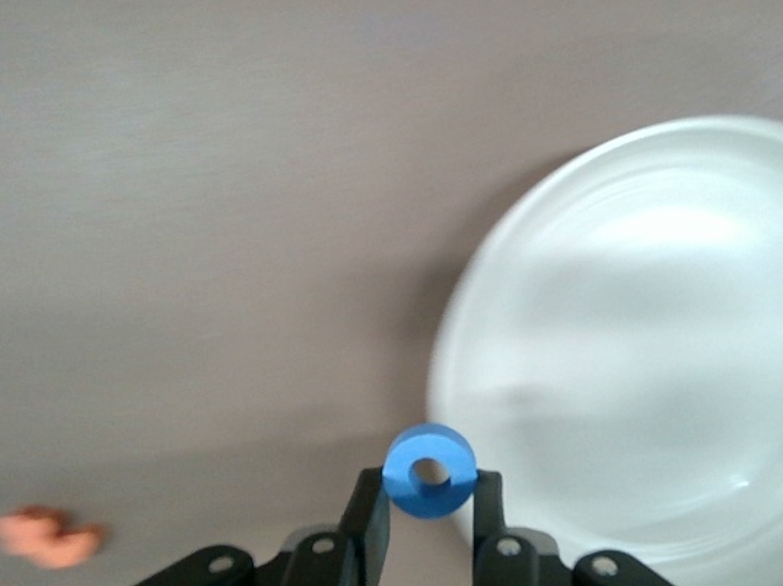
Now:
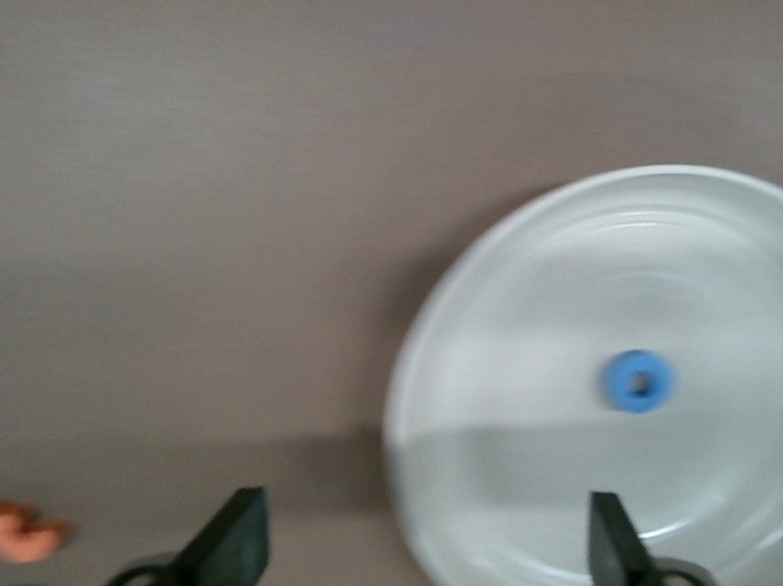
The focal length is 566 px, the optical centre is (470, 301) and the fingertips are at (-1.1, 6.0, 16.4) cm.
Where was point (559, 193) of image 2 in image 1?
[572, 165]
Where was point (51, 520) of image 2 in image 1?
[87, 523]
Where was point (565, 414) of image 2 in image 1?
[595, 405]
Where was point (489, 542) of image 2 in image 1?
[543, 524]
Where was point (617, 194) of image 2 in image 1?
[635, 156]
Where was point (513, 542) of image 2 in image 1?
[568, 520]
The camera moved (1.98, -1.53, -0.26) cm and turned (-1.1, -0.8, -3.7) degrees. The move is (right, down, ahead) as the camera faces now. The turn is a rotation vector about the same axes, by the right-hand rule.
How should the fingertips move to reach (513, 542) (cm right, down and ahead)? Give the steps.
Same point in image 1: (568, 520)
Lens distortion: small
Corrected for the turn = (568, 520) rotated by (1.1, 0.8, 3.7) degrees = (561, 514)
Disparity in x = 561 - 513 = 48 px
Pixels from centre = 561 - 470 = 91 px
Depth = (focal length * move right - pixels from centre * move ahead) / disparity = (566 * 1.98 - 91 * (-0.26)) / 48 = (1120.68 - (-23.66)) / 48 = 1144.34 / 48 = 23.8 cm
Right of the camera = (x - centre x) * depth / focal length = (513 - 470) * 23.8 / 566 = 1.8 cm
Down from the camera = (y - centre y) * depth / focal length = (542 - 301) * 23.8 / 566 = 10.1 cm
Offset = (right, down, depth) - fingertips = (1.8, 10.1, 23.8) - (-1.1, 6.0, 16.4) = (2.9, 4.1, 7.4) cm
Between the fingers? no
